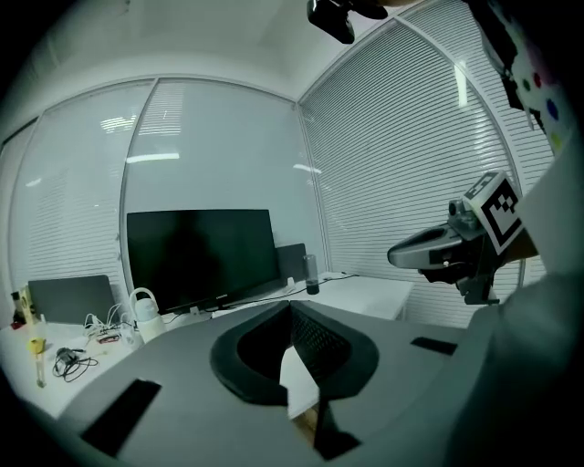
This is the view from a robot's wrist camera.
The surface at (348, 172) sits deeper in the scene than the surface at (404, 281), by 27.7 cm.
The camera sees the surface at (191, 140) at a depth of 61.4 cm.
The surface at (179, 213) has a depth from the camera of 42.9 cm.
Out of the surface at (370, 279) and the surface at (353, 273), the one further from the camera is the surface at (353, 273).
The photo places the surface at (331, 226) at a depth of 100.0 cm.
